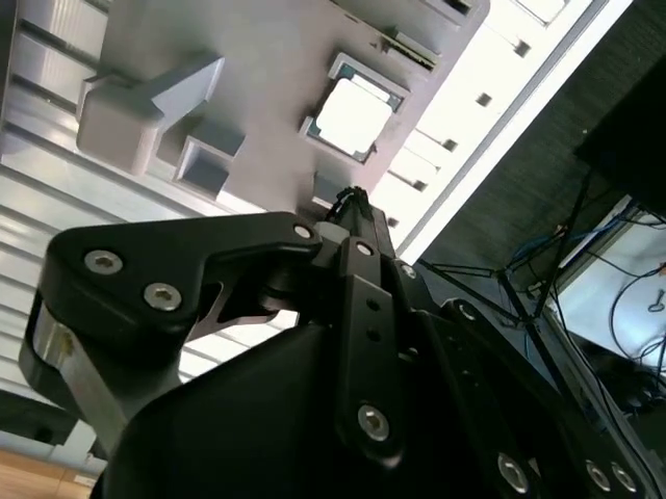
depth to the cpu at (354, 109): 0.282 meters
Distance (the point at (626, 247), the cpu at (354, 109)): 1.234 meters
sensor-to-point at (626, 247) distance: 1.181 meters
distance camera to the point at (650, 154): 0.987 meters
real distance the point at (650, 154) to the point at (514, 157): 0.318 meters
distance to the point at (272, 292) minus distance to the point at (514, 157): -1.072 meters
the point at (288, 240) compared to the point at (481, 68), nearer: The point at (288, 240)
